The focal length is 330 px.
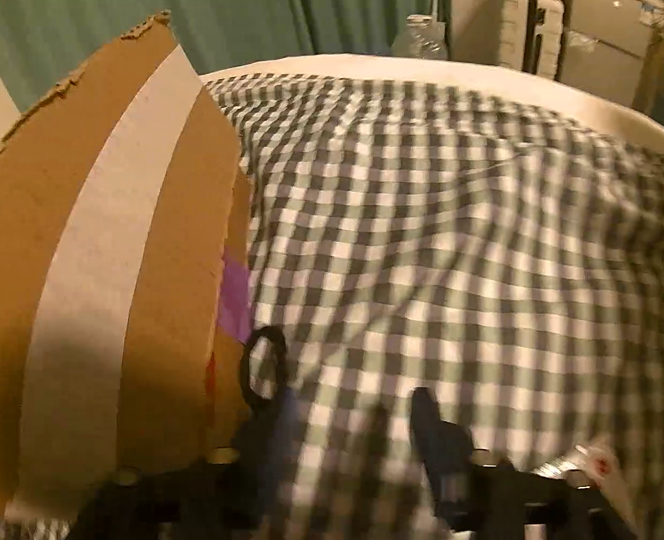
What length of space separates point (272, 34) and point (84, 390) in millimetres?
1997

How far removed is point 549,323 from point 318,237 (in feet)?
0.439

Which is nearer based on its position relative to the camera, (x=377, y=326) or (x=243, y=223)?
(x=377, y=326)

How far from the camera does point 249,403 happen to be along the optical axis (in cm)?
14.7

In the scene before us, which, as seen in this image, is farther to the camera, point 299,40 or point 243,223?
point 299,40

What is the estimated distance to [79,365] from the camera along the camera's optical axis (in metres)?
0.062

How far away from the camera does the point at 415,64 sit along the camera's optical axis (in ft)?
0.995

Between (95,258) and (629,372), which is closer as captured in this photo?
(95,258)

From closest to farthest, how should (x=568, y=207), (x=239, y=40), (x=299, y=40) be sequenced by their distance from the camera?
(x=568, y=207)
(x=239, y=40)
(x=299, y=40)

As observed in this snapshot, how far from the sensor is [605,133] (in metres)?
0.205

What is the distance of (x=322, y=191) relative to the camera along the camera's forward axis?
0.665 feet

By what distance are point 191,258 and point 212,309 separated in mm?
23

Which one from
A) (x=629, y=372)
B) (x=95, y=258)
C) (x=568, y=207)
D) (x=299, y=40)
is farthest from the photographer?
(x=299, y=40)

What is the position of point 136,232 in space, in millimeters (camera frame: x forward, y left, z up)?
(94, 64, 14)

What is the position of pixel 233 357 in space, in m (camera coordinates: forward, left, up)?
(0.148, 0.047, -0.040)

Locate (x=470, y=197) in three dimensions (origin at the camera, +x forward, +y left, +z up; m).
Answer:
(0.167, -0.075, 0.041)

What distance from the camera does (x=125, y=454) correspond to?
67mm

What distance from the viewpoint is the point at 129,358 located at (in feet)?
0.263

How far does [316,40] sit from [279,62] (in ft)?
5.698

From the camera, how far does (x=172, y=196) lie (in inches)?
4.58

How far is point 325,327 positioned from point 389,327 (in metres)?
0.031

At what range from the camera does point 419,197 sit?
0.186m

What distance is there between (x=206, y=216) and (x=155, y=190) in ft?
0.107
